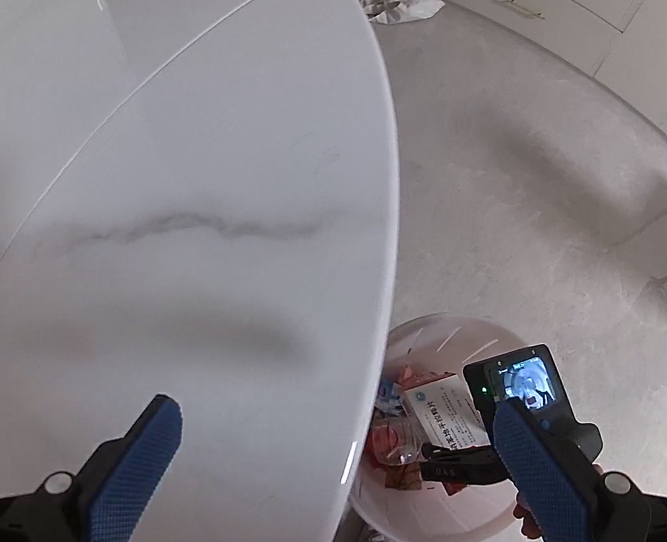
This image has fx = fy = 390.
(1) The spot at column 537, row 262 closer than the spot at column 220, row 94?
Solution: no
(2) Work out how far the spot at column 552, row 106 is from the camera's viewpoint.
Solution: 123.4cm
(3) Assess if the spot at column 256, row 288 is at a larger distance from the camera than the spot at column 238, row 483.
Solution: yes
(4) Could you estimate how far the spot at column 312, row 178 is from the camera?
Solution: 18.7cm
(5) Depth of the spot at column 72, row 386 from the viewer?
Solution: 14.6cm
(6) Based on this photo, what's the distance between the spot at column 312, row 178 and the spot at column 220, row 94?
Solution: 8.4cm
